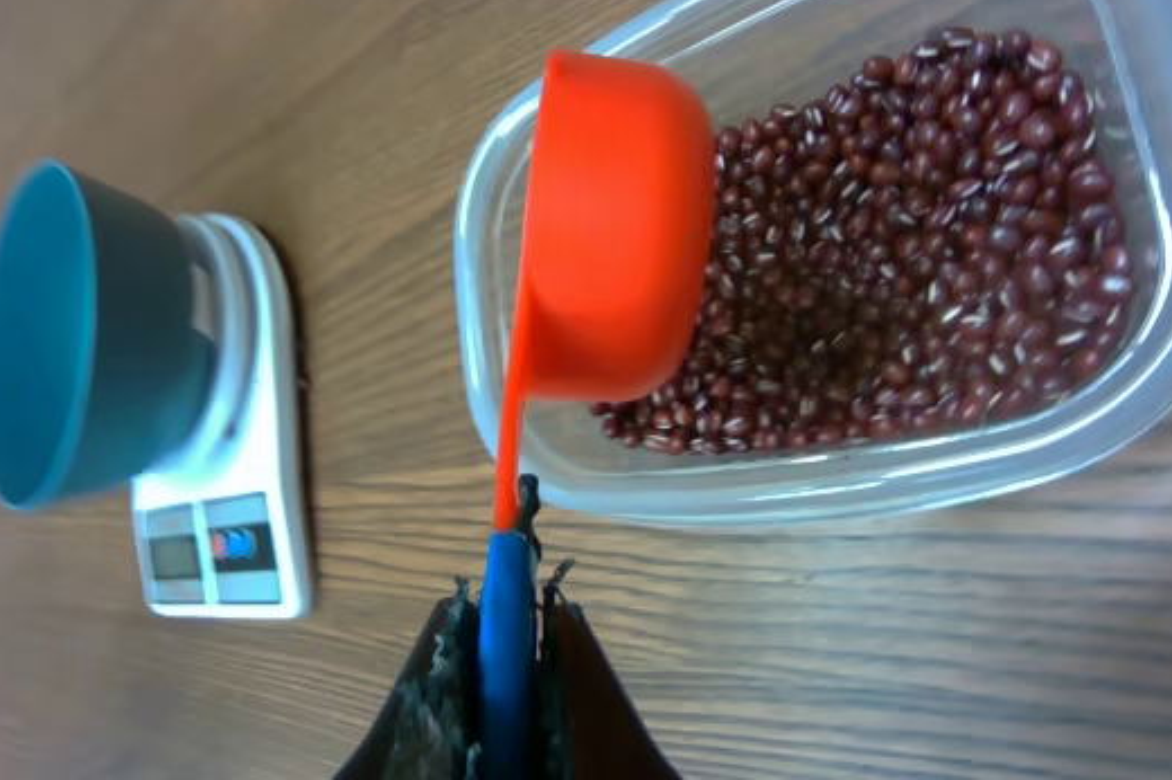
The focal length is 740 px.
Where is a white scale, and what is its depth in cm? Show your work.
Pixel: (219, 530)
Edge pixels: (199, 214), (227, 616)
Size in the image = √((227 - 199)² + (616 - 214)²) = 403 px
Real size ≈ 21.1 cm
Distance = focal length · real size / size in the image = 740 · 21.1 / 403 = 38.7 cm
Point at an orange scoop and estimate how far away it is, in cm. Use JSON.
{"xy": [620, 170], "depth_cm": 11.3}
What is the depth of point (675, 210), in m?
0.115
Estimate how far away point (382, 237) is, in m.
0.348
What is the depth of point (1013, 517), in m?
0.182
